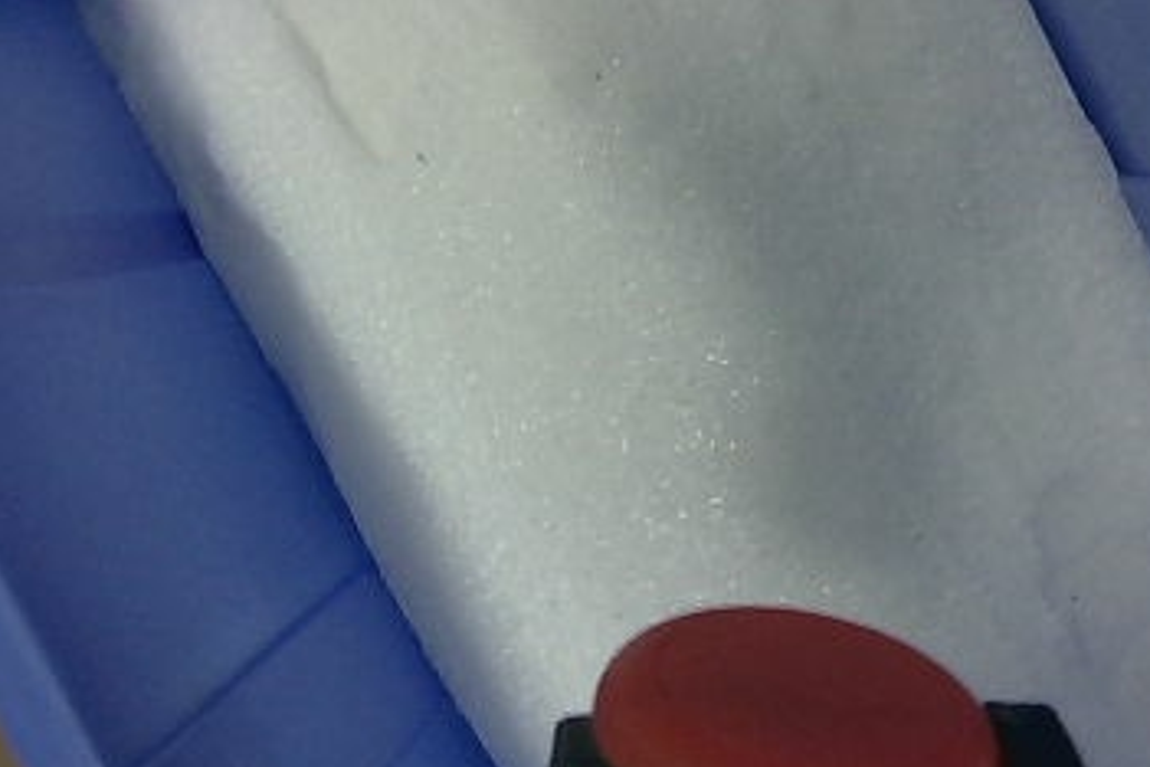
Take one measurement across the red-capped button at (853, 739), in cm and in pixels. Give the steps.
Physical size ~ 3.9 cm
Edges: (594, 707), (997, 757)
Size in the image = sqrt((997 - 594)**2 + (757 - 707)**2) = 406 px
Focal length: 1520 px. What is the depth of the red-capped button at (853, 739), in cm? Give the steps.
Distance from the camera = focal length * physical size / size in the image = 1520 * 3.9 / 406 = 14.6 cm
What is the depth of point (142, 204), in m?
0.301
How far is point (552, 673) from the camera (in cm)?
30.8
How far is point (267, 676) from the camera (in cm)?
25.8
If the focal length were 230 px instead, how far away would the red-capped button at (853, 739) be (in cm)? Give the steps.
Distance from the camera = focal length * physical size / size in the image = 230 * 3.9 / 406 = 2.2 cm
